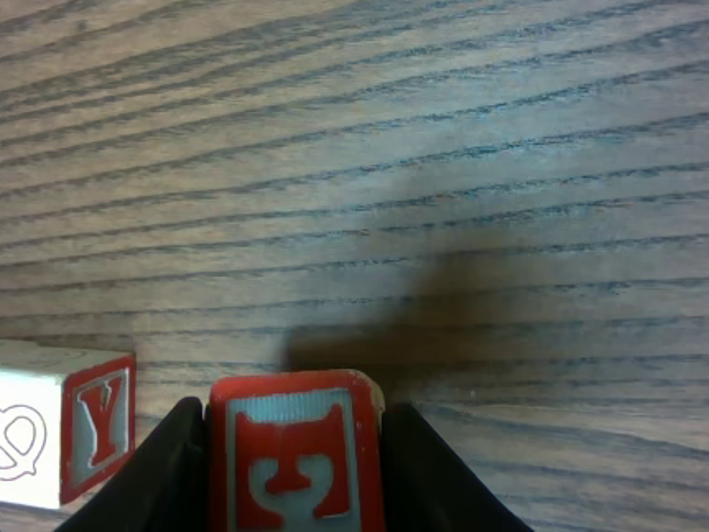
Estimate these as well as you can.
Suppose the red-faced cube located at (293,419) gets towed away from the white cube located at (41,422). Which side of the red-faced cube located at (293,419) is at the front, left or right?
right
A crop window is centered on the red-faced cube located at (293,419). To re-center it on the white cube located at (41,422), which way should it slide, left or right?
left
